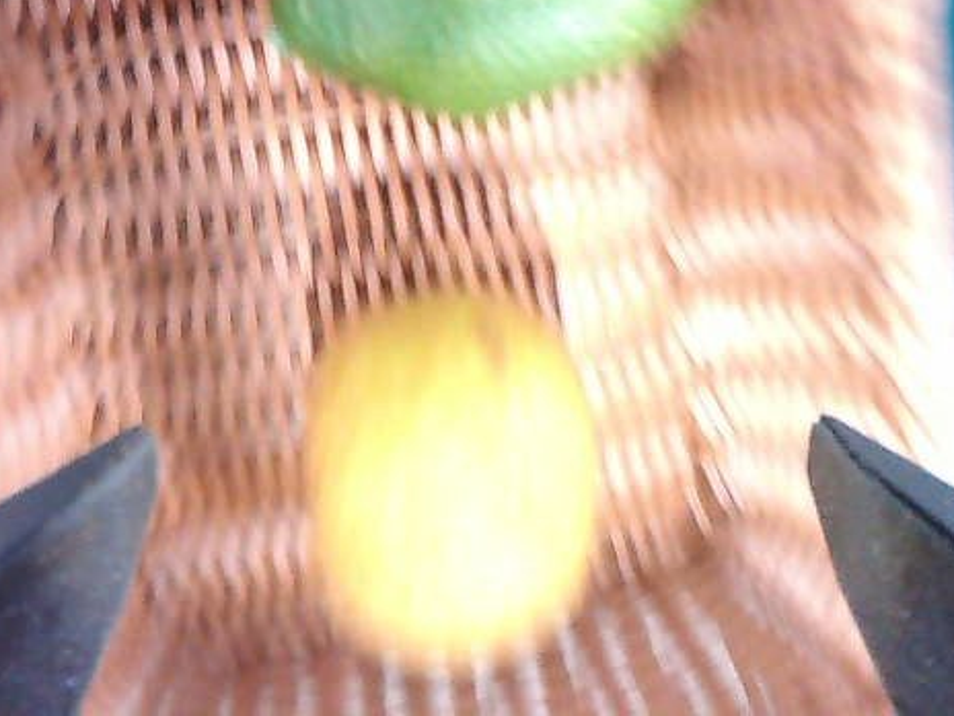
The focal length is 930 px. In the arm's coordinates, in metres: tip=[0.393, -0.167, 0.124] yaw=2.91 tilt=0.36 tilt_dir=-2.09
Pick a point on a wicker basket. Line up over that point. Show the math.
Wicker basket: pixel (103, 217)
Going straight down, the gripper lands at: (468, 390)
Offset right in the picture ≈ -0.073 m
Offset up in the picture ≈ 0.031 m
Picture right, in the arm's axes = (cos(yaw), sin(yaw)) = (cos(2.91), sin(2.91)) = (-0.973, 0.230)
Picture up, in the arm's axes = (-sin(yaw), cos(yaw)) = (-0.230, -0.973)
Move = offset right × picture right + offset up × picture up = -0.073 × (-0.973, 0.230) + 0.031 × (-0.230, -0.973) = (0.064, -0.047) m
Goal = tip + move = (0.393, -0.167) + (0.064, -0.047) = (0.457, -0.214) m
Distance to move = √(0.064² + (-0.047)²) = 0.079 m
Already lined up (within 0.02 m)? 0.079 ≥ 0.02, so no
